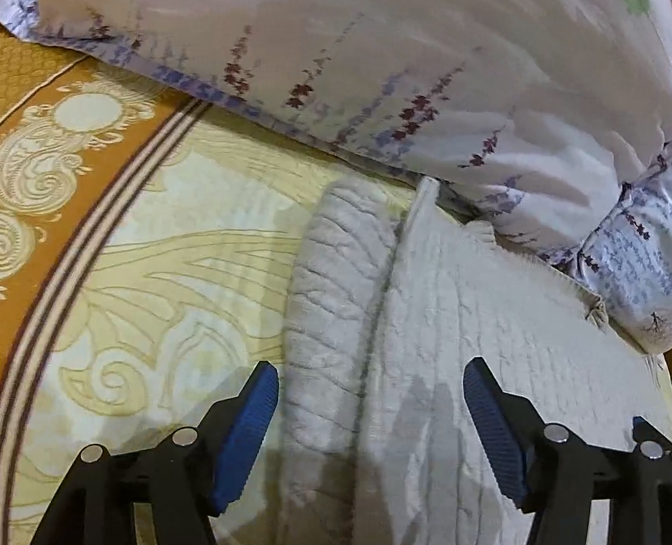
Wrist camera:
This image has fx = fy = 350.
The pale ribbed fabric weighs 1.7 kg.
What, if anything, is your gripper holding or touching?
My gripper doesn't seem to be holding anything; its fingers are open over the pale ribbed fabric, though I can't tell if they are touching it.
Estimate the camera's range to the ridge seen at (341, 295). I need it in cm. Leave out the unit.
13
Say the depth of the point at (400, 427). I need it in cm. Leave out the unit.
11
What's the depth of the bed seen at (109, 261) in this frame in cm? Leave out the unit.
11
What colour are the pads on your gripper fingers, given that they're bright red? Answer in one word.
Blue
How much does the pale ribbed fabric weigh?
The pale ribbed fabric weighs 1.7 kg.
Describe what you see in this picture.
A pale, textured piece of folded fabric lies on a yellow patterned cloth with an orange and brown border, next to white fabric printed with small purple and dark red sprigs, with black gripper fingers in the foreground.
What's the depth to the point at (319, 494) in cm? Leave out the unit.
9
